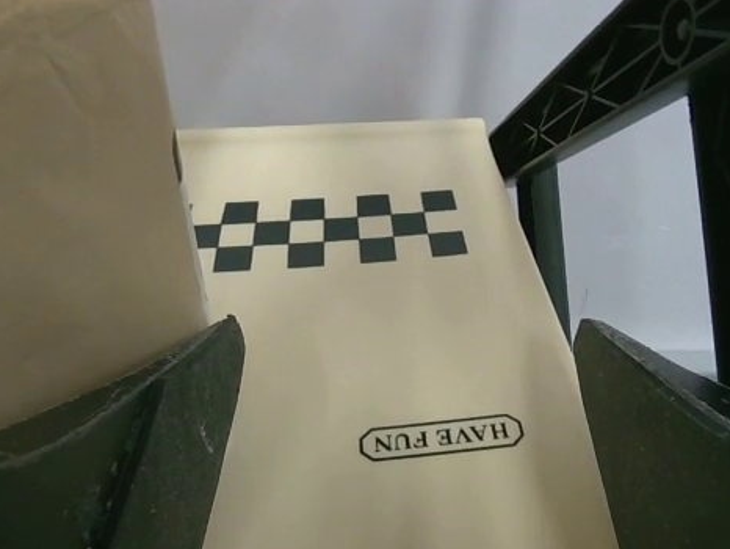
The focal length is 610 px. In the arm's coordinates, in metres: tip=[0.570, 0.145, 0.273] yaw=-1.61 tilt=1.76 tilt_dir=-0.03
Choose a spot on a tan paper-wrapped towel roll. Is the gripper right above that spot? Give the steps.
Tan paper-wrapped towel roll: at (60, 278)
Where the gripper would land: (406, 402)
Gap right in the picture ≈ -0.060 m
Gap up in the picture ≈ -0.025 m, ignoring height (the point only appears above the landing spot because of the viewpoint)
Picture right, in the arm's axes = (cos(yaw), sin(yaw)) = (cos(-1.61), sin(-1.61)) = (-0.039, -0.999)
Picture up, in the arm's axes = (-sin(yaw), cos(yaw)) = (0.999, -0.039)
Move = gap right · picture right + gap up · picture up = -0.060 · (-0.039, -0.999) + (-0.025) · (0.999, -0.039) = (-0.023, 0.061) m
Goal = tip + move = (0.570, 0.145) + (-0.023, 0.061) = (0.547, 0.206) m
Distance to move = √((-0.023)² + 0.061²) = 0.065 m
Lined up (within 0.02 m)? 0.065 ≥ 0.02, so no
